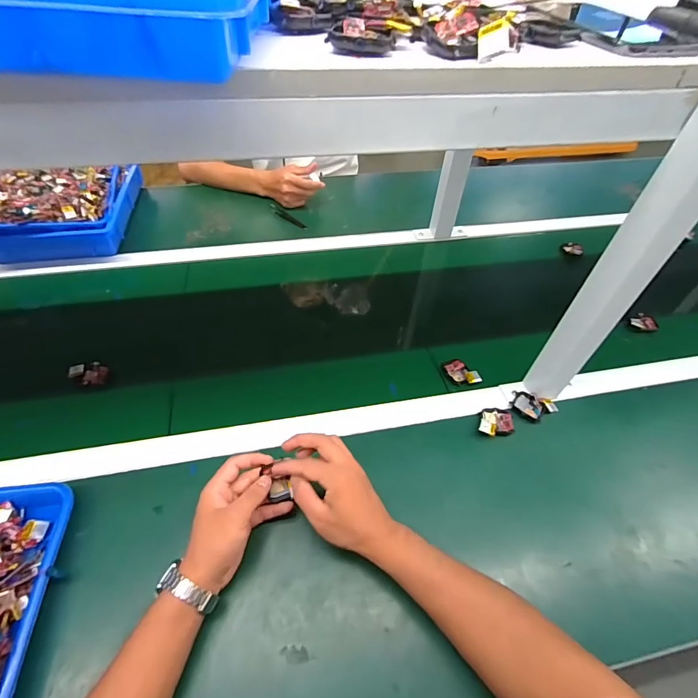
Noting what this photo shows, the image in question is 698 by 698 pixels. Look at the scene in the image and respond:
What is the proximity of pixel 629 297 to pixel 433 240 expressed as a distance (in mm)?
481

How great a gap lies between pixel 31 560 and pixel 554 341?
66.4 centimetres

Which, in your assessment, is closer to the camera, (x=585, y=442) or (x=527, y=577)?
(x=527, y=577)

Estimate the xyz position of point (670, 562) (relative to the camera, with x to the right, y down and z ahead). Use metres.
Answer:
(0.366, 0.243, 0.441)

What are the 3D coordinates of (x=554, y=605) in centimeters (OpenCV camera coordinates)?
(22.2, 27.7, 41.8)

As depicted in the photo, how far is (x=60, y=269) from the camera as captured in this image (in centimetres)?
76.0

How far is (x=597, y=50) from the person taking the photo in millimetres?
306

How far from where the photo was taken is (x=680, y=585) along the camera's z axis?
1.423 feet

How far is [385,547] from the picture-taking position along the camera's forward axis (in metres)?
0.387

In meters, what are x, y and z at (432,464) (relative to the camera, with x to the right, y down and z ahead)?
(0.109, 0.151, 0.503)

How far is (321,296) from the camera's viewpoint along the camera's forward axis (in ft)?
4.266

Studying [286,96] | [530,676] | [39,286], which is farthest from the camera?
[39,286]

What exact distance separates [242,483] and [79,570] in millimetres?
185

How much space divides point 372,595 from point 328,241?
0.688 meters

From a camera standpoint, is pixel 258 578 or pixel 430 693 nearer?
pixel 430 693

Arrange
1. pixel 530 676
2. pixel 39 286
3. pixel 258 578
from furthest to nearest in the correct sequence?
pixel 39 286 > pixel 258 578 > pixel 530 676

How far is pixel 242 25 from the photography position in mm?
225

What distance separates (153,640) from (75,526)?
6.65 inches

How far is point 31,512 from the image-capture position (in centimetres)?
44.0

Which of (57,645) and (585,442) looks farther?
(585,442)

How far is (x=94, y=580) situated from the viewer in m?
0.408

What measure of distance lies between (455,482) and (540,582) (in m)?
0.133

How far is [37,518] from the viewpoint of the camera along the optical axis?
0.438 meters
